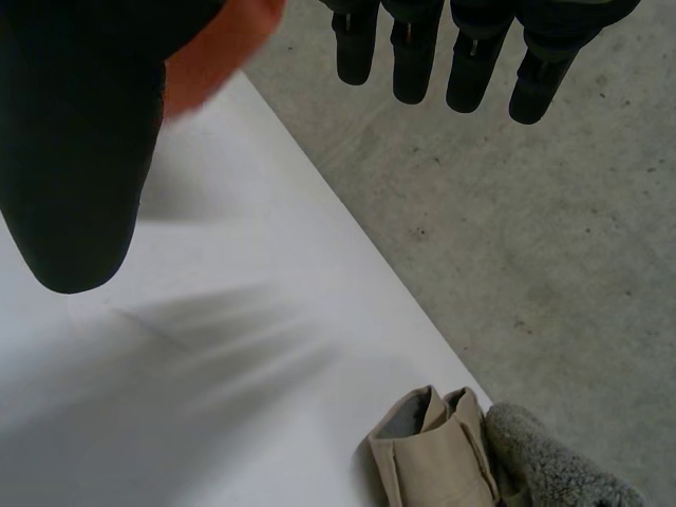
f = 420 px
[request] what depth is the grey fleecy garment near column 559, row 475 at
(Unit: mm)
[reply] Approx. 216 mm.
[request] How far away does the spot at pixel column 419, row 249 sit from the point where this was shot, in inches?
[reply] Approx. 26.8 in.
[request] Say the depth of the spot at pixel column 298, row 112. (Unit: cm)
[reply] Approx. 76.6 cm.
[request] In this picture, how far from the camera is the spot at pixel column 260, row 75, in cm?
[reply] Approx. 79.8 cm.
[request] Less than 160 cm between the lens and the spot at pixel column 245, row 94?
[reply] Yes.
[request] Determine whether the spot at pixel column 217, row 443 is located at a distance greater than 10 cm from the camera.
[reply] Yes.
